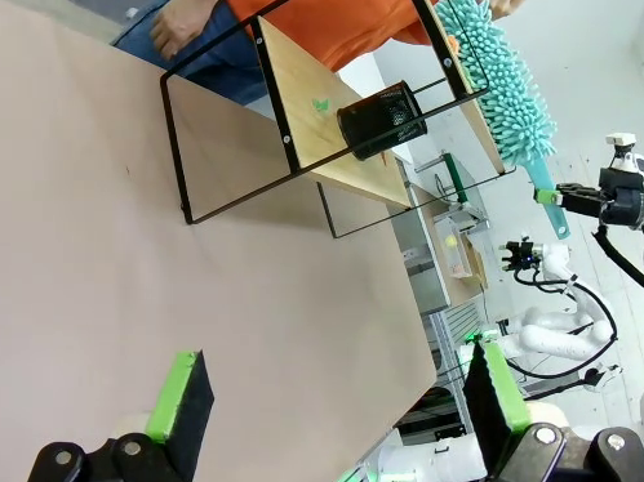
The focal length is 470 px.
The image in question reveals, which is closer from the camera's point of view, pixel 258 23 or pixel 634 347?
pixel 258 23

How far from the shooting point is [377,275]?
101.9cm

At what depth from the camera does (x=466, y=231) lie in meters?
2.514

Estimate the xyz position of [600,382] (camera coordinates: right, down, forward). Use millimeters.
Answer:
(1428, 734, 2032)

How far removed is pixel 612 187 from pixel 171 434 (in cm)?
73.2

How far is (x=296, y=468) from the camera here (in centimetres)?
54.4

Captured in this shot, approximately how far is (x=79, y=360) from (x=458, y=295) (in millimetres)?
1958

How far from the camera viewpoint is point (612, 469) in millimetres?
75

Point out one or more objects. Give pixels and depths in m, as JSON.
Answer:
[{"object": "shelf", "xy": [297, 106], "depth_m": 0.507}]

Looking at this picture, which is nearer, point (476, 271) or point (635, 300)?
point (476, 271)

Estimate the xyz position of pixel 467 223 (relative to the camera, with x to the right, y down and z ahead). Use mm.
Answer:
(812, -95, 2521)

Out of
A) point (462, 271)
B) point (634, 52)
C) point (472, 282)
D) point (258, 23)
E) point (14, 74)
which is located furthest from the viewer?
point (634, 52)

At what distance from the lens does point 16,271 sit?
0.318 metres

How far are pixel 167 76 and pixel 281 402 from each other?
0.449 m

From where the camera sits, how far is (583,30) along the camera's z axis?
2.601m

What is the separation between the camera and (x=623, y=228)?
2.985 m

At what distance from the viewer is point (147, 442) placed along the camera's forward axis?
0.096 m

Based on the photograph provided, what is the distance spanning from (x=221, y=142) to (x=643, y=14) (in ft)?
10.701
